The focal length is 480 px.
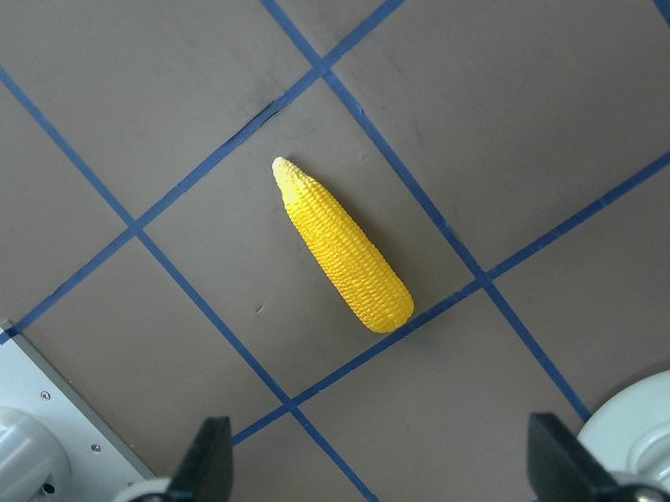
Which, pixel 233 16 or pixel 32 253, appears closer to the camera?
pixel 233 16

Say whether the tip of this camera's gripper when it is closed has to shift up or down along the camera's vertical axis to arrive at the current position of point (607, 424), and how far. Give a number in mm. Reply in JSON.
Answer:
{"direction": "down", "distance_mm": 93}

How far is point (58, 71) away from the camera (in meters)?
0.443

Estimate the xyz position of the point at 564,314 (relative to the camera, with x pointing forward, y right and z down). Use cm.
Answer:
(45.1, 21.0, 6.0)

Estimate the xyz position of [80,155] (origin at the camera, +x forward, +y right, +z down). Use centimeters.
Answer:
(46.2, -24.8, -9.1)

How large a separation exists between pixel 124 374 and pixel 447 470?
36.0 centimetres

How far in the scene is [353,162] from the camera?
43.6 cm

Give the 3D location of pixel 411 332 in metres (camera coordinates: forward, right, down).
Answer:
(0.473, 0.071, 0.080)

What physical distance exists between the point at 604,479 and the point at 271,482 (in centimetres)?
49.5

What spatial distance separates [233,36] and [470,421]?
0.430 m

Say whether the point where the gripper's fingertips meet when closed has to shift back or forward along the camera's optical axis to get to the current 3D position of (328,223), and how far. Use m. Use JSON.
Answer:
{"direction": "forward", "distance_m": 0.251}

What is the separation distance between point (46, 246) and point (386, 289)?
0.349 m

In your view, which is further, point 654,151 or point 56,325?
point 56,325

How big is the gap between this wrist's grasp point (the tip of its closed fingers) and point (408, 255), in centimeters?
30.3

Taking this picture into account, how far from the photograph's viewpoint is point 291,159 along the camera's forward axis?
44.2 centimetres

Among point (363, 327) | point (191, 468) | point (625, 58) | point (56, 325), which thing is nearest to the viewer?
point (191, 468)

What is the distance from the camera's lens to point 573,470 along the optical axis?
0.116 m

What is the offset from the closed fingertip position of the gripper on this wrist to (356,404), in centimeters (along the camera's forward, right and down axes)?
(34.0, 0.6, 10.1)

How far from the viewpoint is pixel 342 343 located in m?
0.485

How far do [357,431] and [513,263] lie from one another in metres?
0.237

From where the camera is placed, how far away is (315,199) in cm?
41.2

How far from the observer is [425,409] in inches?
19.44

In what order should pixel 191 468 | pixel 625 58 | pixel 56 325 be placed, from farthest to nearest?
pixel 56 325 → pixel 625 58 → pixel 191 468

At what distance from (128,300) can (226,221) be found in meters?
0.140

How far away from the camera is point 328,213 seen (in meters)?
0.412

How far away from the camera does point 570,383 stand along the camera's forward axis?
46.8 cm

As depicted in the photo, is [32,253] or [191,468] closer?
[191,468]
